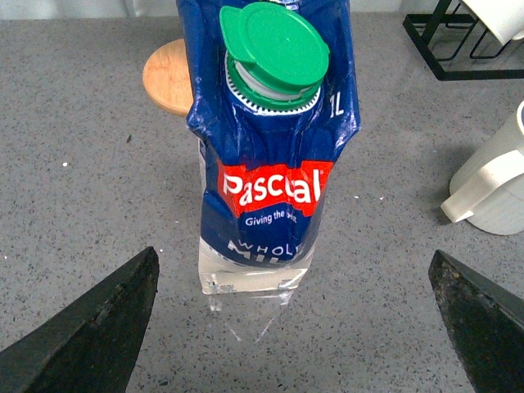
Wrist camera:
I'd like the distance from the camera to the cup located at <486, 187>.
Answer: 23.6 centimetres.
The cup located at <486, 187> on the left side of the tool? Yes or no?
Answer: No.
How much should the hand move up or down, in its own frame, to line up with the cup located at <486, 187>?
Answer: Down: 4.3 centimetres.
